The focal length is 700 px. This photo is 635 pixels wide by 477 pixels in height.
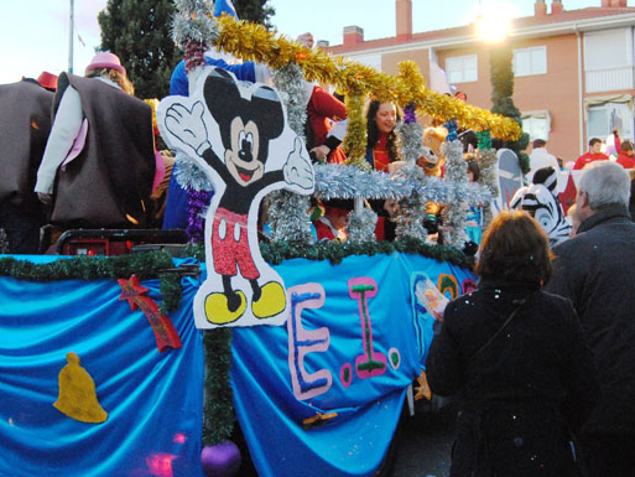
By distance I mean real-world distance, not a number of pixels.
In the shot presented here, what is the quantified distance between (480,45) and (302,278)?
28.3 m

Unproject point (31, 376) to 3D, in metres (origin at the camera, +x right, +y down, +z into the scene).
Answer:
(-1.61, 0.77, 3.94)

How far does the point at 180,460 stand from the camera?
3324mm

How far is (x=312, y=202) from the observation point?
4746mm

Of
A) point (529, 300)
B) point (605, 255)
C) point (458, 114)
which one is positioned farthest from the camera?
point (458, 114)

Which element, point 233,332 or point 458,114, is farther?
point 458,114

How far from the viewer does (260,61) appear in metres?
3.75

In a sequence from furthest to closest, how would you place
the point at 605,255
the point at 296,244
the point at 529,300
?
the point at 296,244 → the point at 605,255 → the point at 529,300

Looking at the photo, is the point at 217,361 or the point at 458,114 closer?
the point at 217,361

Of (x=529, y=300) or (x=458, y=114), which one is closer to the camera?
(x=529, y=300)

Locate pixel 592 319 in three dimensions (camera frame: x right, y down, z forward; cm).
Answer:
(117, 34, 306)

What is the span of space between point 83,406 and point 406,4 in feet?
104

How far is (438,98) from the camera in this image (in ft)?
17.4

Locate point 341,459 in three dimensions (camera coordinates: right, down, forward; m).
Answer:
(0.12, 1.18, 3.82)

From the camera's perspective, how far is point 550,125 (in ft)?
95.7

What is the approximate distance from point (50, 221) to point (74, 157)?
47 cm

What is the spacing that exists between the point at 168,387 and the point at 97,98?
1.97 meters

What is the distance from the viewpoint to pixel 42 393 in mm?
3895

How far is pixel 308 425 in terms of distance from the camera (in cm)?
368

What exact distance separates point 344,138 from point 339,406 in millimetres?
1658

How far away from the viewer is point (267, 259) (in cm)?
362

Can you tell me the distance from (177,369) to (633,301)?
2050 mm

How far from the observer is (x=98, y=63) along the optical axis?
487 cm
